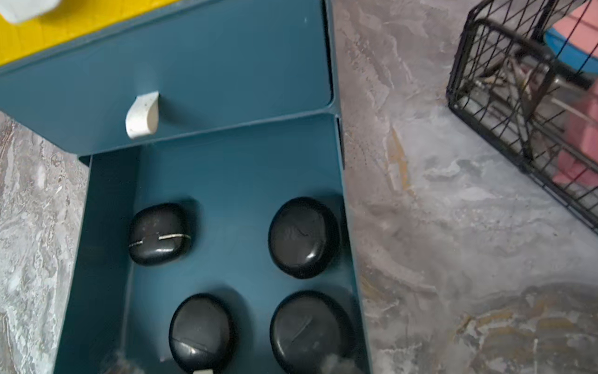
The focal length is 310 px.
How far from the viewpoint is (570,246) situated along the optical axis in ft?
0.669

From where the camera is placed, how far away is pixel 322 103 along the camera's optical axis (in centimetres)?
16.7

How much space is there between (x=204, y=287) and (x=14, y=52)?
0.173m

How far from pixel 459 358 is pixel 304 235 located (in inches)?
4.09

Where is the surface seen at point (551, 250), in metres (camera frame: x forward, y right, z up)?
(0.205, 0.136, -0.034)

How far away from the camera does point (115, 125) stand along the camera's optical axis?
0.168m

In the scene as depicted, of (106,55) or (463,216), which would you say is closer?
(106,55)

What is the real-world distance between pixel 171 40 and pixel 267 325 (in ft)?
0.558

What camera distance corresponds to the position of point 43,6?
0.095m

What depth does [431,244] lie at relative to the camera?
0.707ft

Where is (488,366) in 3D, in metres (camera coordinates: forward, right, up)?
(0.186, 0.098, -0.090)

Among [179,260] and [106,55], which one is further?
[179,260]

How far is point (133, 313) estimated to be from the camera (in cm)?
22.2

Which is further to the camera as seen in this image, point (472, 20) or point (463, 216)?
point (463, 216)

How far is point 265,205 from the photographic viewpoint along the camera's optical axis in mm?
238

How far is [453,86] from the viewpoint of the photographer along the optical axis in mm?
234

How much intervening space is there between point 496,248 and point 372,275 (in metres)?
0.070

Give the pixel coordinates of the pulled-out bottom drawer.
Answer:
[231, 168]
